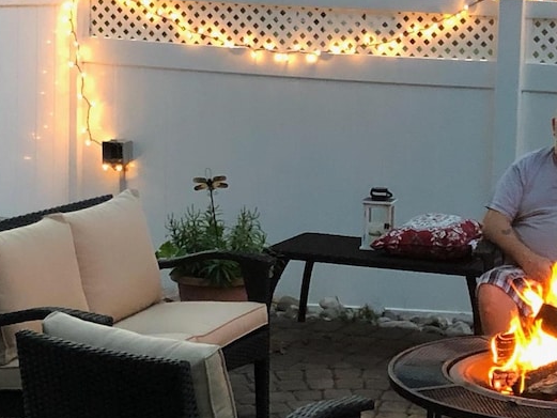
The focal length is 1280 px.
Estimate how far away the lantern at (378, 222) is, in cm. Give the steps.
Edges: (373, 187), (371, 248)
True size ≈ 28.0 cm
Size in the image = √((373 - 371)² + (248 - 187)²) = 61 px
Depth = focal length · true size / size in the image = 1280 · 28.0 / 61 = 587.5 cm
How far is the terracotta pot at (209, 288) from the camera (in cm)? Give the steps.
Edges: (177, 287), (246, 292)
True size ≈ 30.9 cm
Size in the image = √((246 - 177)² + (292 - 287)²) = 69 px
Depth = focal length · true size / size in the image = 1280 · 30.9 / 69 = 573.2 cm
